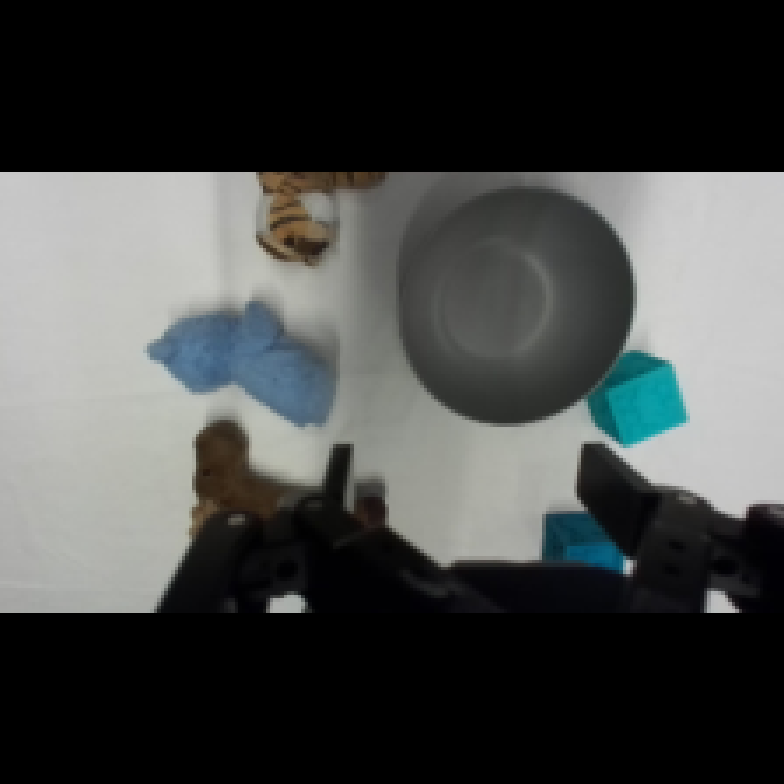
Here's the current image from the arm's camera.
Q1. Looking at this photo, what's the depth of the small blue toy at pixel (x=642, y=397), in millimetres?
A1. 348 millimetres

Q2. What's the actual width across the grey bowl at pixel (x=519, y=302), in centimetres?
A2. 17.2 centimetres

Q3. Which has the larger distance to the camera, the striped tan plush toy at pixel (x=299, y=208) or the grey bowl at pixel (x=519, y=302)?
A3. the grey bowl

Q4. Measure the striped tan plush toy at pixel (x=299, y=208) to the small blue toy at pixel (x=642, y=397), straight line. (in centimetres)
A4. 30.7 centimetres

